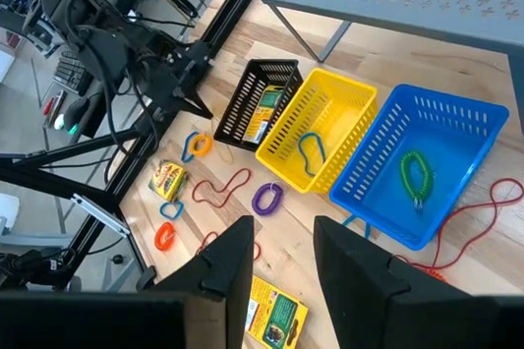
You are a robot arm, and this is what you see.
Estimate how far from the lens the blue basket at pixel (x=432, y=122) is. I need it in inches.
Around 14.5 in.
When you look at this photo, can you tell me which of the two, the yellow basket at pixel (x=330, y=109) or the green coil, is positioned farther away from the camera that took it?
The yellow basket, it's more distant.
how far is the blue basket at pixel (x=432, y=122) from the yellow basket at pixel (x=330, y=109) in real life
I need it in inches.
Roughly 5.7 in in a straight line.
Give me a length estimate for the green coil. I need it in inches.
It's 2.2 in long.
